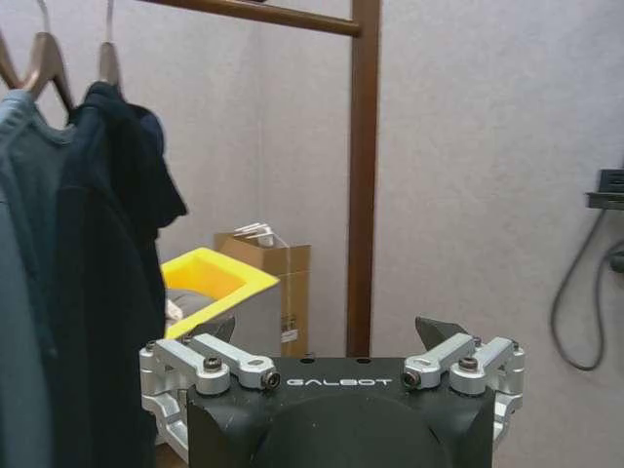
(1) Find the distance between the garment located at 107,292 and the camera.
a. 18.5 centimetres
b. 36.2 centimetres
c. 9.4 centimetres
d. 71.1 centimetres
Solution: b.
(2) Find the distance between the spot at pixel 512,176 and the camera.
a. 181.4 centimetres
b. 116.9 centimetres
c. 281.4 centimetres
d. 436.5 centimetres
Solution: b.
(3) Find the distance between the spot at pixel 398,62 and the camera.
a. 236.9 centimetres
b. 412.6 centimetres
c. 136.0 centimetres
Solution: c.
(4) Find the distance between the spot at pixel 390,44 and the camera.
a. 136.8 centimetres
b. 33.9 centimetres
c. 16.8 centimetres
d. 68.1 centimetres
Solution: a.
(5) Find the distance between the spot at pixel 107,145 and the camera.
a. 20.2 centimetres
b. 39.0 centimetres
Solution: b.
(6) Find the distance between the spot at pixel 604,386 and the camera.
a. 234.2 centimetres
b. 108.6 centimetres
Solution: b.
